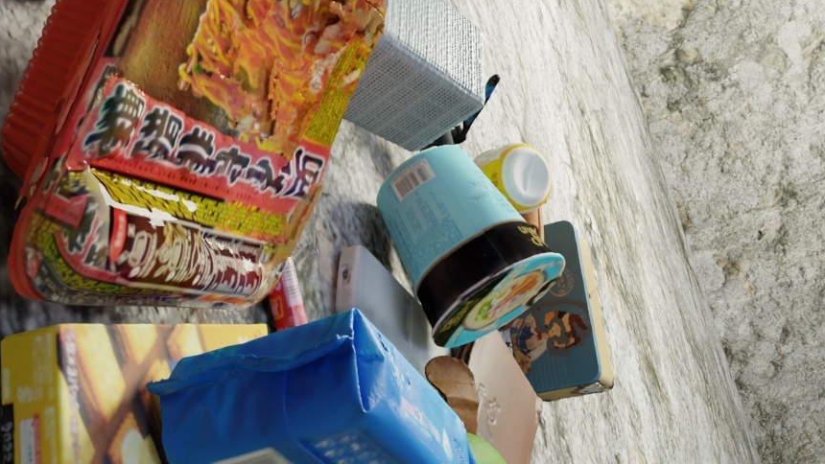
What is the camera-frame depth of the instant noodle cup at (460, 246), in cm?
64.9
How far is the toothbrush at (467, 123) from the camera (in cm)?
79.5
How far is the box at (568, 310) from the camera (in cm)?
90.4
